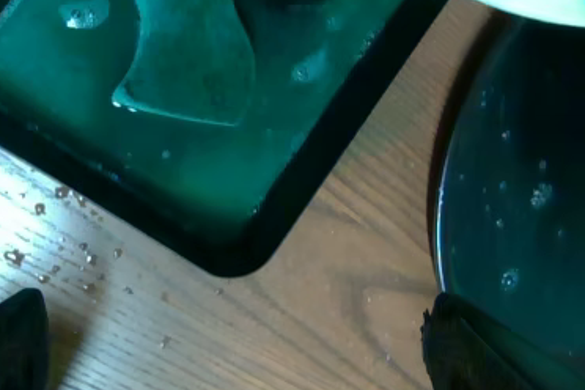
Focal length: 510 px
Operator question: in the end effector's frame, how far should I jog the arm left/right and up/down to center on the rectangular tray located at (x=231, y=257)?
Left by 0.3 centimeters / down by 11.8 centimeters
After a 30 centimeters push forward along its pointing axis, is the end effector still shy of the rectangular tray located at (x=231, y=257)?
No
